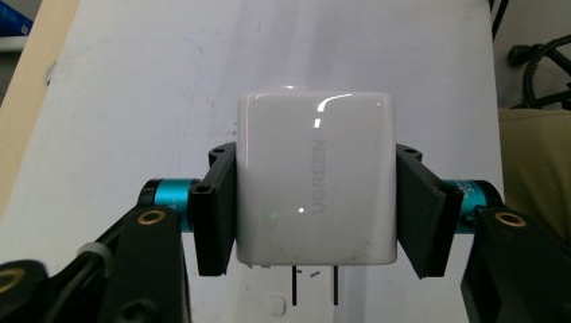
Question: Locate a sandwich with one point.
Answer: Sandwich not visible.

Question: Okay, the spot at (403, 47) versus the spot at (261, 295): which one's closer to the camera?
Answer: spot at (261, 295)

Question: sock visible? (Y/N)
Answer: N.

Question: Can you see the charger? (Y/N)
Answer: Y.

